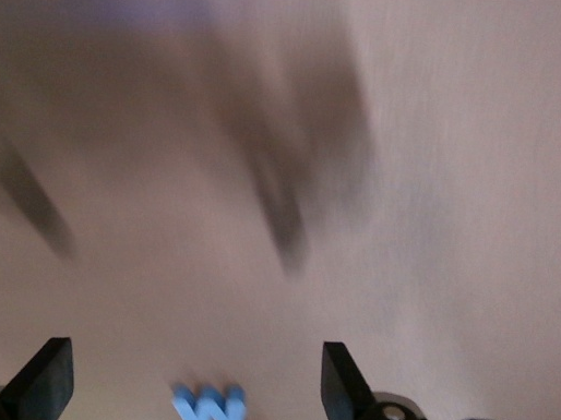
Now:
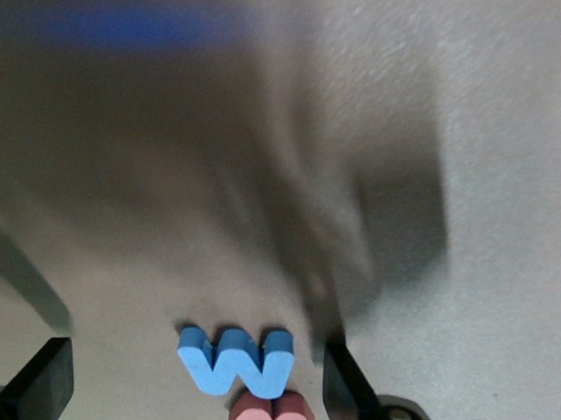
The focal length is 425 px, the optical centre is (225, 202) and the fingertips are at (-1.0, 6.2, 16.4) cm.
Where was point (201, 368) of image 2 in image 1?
[188, 412]
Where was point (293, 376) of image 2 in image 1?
[249, 414]
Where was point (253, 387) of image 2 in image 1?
out of view
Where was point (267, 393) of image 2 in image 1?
out of view
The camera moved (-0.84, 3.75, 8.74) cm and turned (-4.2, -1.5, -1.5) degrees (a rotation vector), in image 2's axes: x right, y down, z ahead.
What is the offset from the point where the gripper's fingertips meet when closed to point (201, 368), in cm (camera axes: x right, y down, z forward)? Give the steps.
Same point in image 1: (188, 412)
Lens distortion: small
Without the rotation = (188, 412) rotated by (4.2, 1.5, 1.5) degrees = (195, 373)
Disparity in x = 195 - 201 = -6 px, too small to triangulate
Depth ≈ 14.2 cm
Right of the camera = (x - centre x) × depth / focal length = (201 - 225) × 14.2 / 425 = -0.8 cm
Down from the camera = (y - centre y) × depth / focal length = (368 - 202) × 14.2 / 425 = 5.5 cm
Offset = (right, down, depth) - fingertips = (-0.8, 5.5, 14.2) - (-1.0, 6.2, 16.4) = (0.2, -0.7, -2.2) cm
Between the fingers? yes
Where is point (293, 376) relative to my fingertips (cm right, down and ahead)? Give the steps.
Same point in image 1: (249, 414)
Lens distortion: small
Without the rotation = (249, 414) rotated by (4.2, 1.5, 1.5) degrees = (254, 377)
Disparity in x = 254 - 293 = -39 px
Pixels from centre = 254 - 225 = 29 px
Depth = (focal length × move right - pixels from centre × move ahead) / disparity = (425 × (-0.84) - 29 × 8.74) / (-39) = (-357 - 253.46) / (-39) = -610.46 / (-39) = 15.7 cm
Right of the camera = (x - centre x) × depth / focal length = (293 - 225) × 15.7 / 425 = 2.5 cm
Down from the camera = (y - centre y) × depth / focal length = (376 - 202) × 15.7 / 425 = 6.4 cm
Offset = (right, down, depth) - fingertips = (2.5, 6.4, 15.7) - (-1.0, 6.2, 16.4) = (3.5, 0.2, -0.7) cm
Between the fingers? maybe
